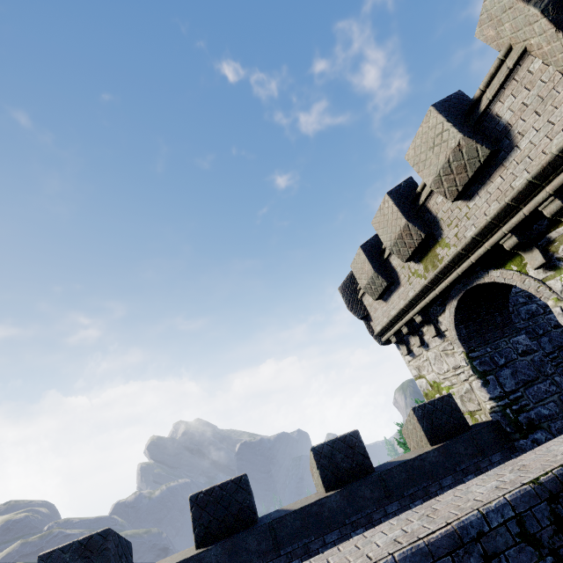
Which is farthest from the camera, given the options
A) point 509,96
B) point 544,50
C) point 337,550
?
point 509,96

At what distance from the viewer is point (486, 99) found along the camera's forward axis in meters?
5.60

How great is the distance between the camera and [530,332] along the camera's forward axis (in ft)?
34.6

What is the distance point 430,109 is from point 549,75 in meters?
2.07

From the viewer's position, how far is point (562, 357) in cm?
1010

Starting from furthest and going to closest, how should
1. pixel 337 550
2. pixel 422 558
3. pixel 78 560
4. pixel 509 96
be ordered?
pixel 78 560 → pixel 509 96 → pixel 337 550 → pixel 422 558

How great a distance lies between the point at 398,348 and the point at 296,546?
25.3ft

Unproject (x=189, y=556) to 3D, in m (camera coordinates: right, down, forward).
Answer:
(-1.85, 5.54, 5.68)

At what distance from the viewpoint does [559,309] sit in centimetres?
560

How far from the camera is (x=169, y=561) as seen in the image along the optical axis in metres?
5.86

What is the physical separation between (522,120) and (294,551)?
9517 millimetres

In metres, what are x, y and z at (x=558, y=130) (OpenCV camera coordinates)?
(4.63, -2.52, 4.71)

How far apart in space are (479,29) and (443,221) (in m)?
3.86

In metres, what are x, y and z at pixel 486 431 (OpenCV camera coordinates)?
(5.34, 3.90, 7.31)

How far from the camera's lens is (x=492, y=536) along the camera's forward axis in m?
3.04

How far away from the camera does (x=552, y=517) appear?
10.4ft

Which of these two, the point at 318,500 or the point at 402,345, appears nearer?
the point at 318,500

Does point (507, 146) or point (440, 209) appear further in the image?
point (440, 209)

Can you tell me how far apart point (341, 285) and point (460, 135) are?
320 inches

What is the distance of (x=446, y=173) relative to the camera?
645cm

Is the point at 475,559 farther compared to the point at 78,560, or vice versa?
the point at 78,560

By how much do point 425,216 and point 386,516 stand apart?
7.43 meters

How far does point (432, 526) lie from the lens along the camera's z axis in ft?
10.4
